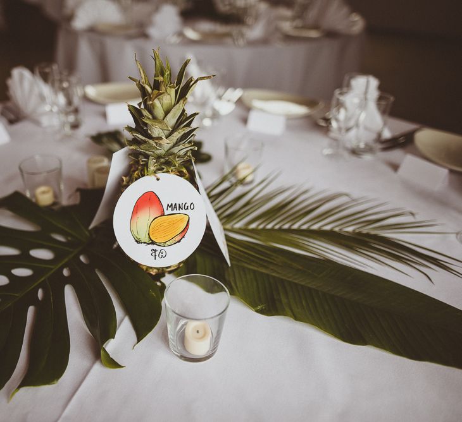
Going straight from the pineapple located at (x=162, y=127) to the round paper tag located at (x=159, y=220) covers 13.8 cm.
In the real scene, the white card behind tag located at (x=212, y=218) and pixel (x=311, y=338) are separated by 21.6 cm, point to point.
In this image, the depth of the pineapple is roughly 68.4 cm.
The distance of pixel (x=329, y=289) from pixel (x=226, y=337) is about 16.7 cm.
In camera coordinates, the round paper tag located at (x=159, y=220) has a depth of 75.7 cm.
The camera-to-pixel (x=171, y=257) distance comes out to 77.4 cm.
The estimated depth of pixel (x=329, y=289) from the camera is 79.9 cm.
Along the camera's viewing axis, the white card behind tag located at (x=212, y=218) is 79.3 cm out.
